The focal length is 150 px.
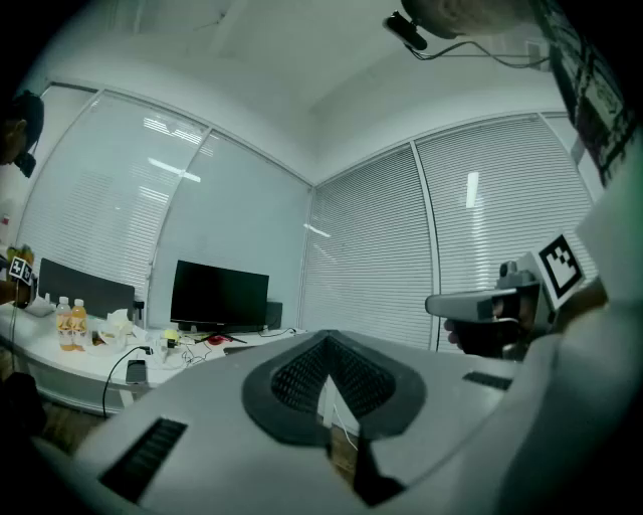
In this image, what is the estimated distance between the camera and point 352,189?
1.35m

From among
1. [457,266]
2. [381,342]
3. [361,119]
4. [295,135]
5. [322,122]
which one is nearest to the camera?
[381,342]

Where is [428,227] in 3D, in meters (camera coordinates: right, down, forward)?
(0.668, -0.183, 0.842)

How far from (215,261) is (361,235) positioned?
1137mm

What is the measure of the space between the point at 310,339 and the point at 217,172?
146.1 centimetres

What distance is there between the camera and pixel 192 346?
0.60 m

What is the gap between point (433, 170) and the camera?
85.1cm

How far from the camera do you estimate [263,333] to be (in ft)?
3.58

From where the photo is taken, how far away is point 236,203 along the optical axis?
1.12 m

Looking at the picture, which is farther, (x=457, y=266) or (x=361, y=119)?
(x=361, y=119)

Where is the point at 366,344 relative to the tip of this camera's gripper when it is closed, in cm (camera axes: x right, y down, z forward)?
(1.9, 0.2, -2.4)

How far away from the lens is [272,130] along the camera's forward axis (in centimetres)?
139.2

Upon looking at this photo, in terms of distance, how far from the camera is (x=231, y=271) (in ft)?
2.99

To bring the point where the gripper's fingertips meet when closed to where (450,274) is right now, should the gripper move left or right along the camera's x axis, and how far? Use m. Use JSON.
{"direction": "right", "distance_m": 0.716}

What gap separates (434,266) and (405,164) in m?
0.83

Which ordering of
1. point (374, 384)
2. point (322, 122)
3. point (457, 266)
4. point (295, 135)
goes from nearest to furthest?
point (374, 384) → point (457, 266) → point (295, 135) → point (322, 122)

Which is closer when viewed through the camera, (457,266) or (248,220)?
(457,266)

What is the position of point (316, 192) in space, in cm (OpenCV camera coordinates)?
(-7.3, -75.6, 171.1)

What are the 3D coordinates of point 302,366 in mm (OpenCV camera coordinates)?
(-11, 61, 73)

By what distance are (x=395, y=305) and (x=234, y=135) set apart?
193.9 cm

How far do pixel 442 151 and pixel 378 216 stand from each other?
0.72m

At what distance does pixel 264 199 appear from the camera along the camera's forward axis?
131.4 centimetres

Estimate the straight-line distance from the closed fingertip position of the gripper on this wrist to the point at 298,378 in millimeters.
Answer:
48

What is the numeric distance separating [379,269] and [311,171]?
1.49 metres

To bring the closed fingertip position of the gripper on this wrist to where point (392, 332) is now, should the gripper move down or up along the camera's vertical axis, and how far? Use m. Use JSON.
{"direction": "down", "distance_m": 0.433}

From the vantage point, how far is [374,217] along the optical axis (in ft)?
3.73

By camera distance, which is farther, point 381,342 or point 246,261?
point 246,261
